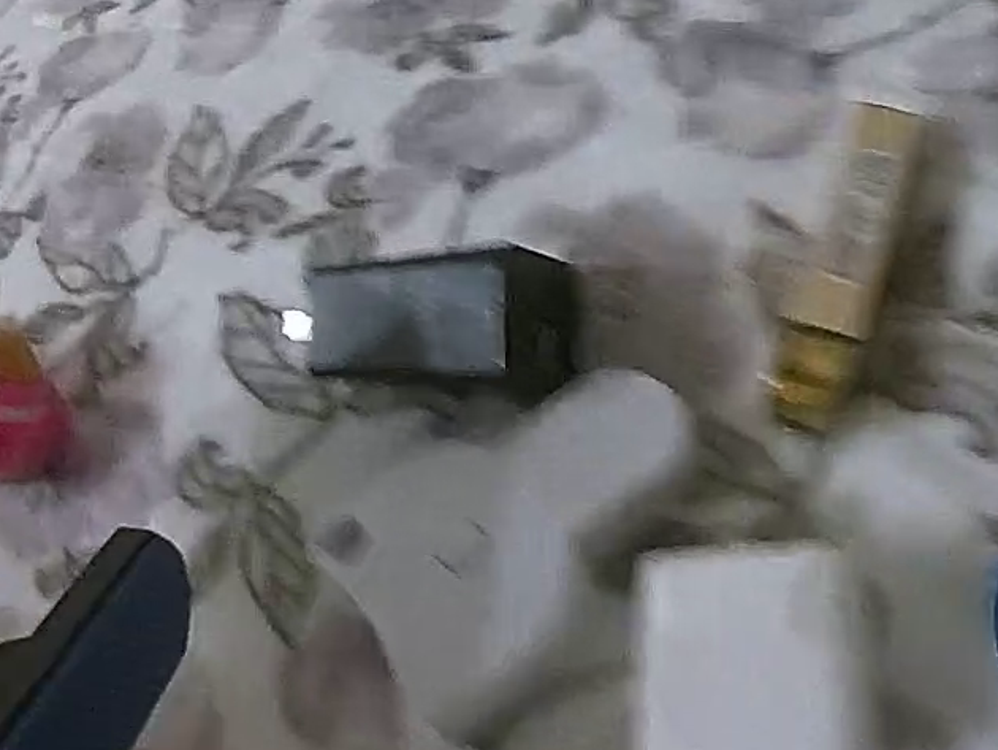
the black box grasp width: 2.7 centimetres.
the black box depth from viewpoint: 19.6 centimetres.
closer: the gold tube or the white cube: The white cube.
the black box length: 5.9 centimetres.
